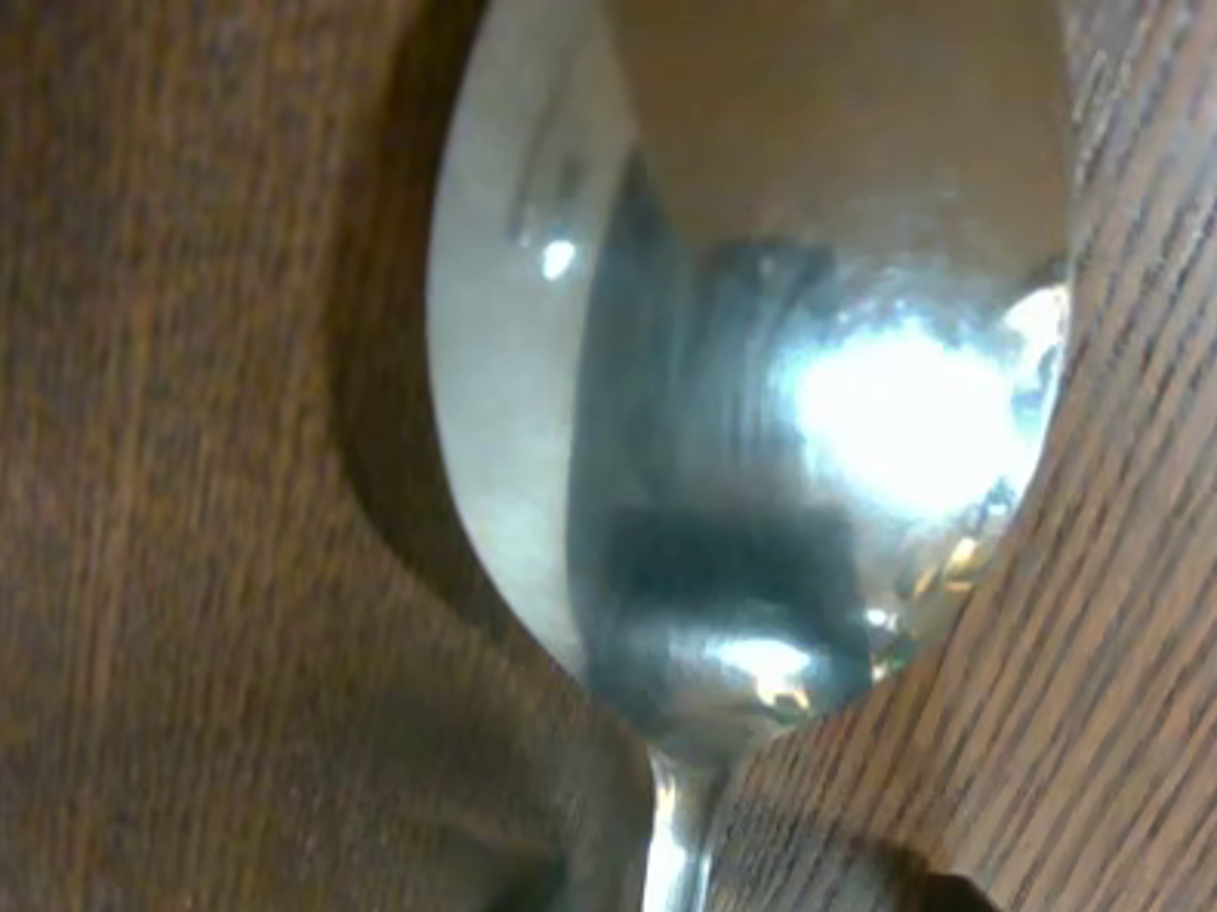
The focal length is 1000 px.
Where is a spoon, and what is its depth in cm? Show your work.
Pixel: (750, 229)
Opposite edges: (479, 554), (993, 554)
Apparent size = 993 - 479 = 514 px
True size ≈ 3.5 cm
Distance from the camera = focal length × true size / apparent size = 1000 × 3.5 / 514 = 6.8 cm
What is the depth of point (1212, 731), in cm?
9.1
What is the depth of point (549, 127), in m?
0.06
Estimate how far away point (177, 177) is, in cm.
6.9
